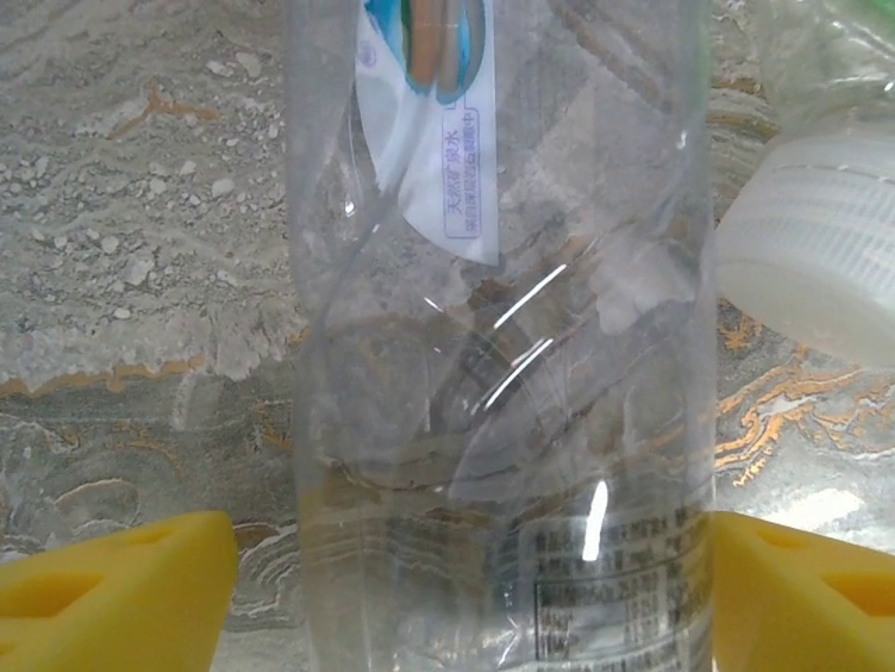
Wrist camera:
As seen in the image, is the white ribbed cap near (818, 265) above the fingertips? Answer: yes
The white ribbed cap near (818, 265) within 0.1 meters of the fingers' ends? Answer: yes
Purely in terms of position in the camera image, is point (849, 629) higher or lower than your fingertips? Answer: lower
